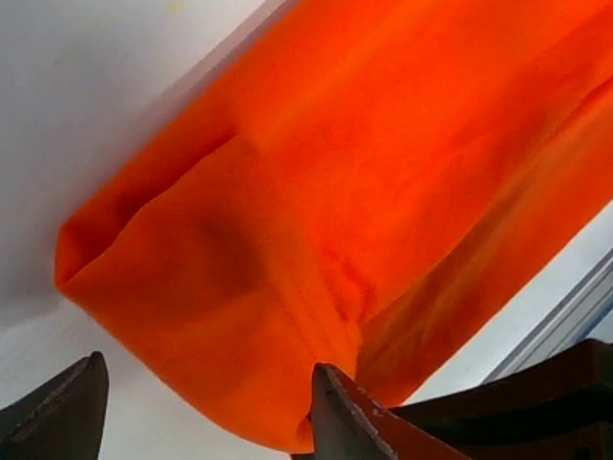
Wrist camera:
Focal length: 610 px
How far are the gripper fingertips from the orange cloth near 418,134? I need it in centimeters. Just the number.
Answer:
11.9
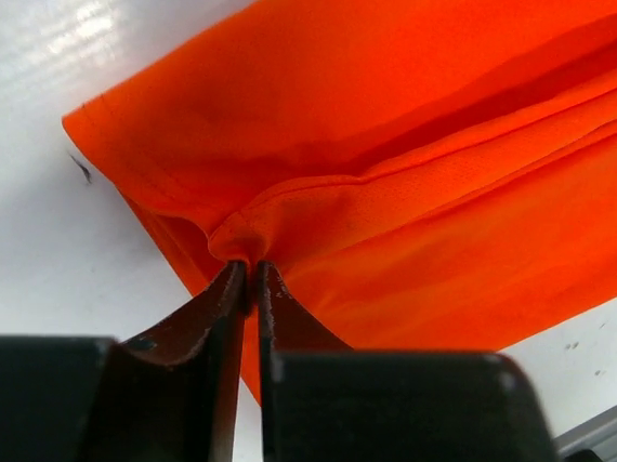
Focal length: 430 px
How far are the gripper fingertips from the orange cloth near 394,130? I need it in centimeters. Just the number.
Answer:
7.8
